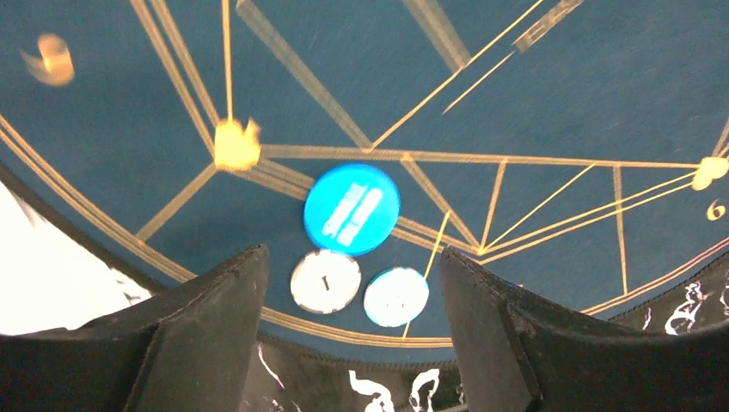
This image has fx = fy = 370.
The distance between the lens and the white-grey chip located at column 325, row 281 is 21.5 centimeters.
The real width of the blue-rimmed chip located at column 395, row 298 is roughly 4.3 centimeters.
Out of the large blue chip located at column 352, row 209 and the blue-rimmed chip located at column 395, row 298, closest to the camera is the large blue chip.
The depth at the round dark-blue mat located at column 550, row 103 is 19.8 centimeters.
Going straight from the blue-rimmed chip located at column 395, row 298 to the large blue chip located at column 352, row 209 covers 7.0 centimeters.
